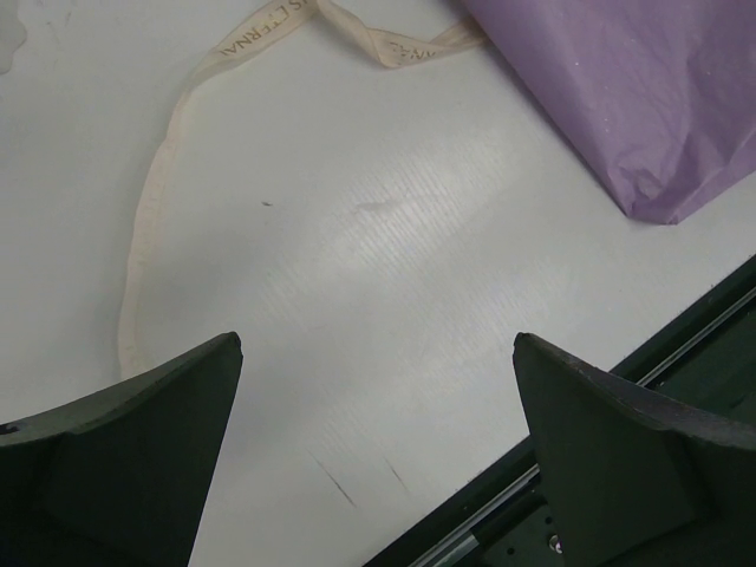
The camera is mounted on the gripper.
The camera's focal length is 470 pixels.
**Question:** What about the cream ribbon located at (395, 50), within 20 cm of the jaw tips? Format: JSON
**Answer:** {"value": false}

